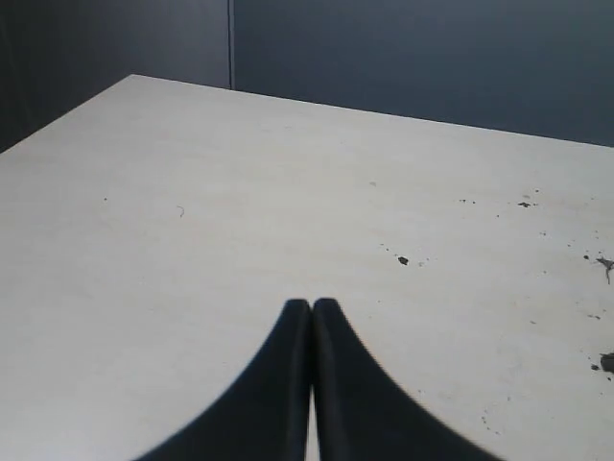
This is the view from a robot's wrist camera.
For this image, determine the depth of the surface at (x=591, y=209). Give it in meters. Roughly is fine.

0.50 meters

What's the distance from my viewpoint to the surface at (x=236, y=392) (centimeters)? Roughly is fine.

8 centimeters

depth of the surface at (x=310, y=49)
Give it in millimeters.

836 millimeters

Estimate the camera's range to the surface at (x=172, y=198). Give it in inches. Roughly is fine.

18 inches

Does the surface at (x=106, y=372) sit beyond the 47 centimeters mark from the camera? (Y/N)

N

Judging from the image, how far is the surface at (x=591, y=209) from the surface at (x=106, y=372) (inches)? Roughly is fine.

19 inches

